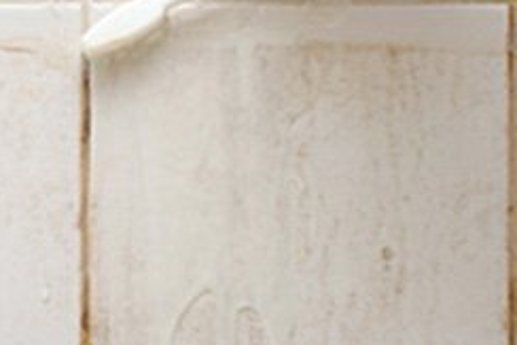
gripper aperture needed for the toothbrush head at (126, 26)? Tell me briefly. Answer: My estimate is 1.3 centimetres.
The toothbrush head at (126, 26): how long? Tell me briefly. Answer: Probably 3.2 centimetres.
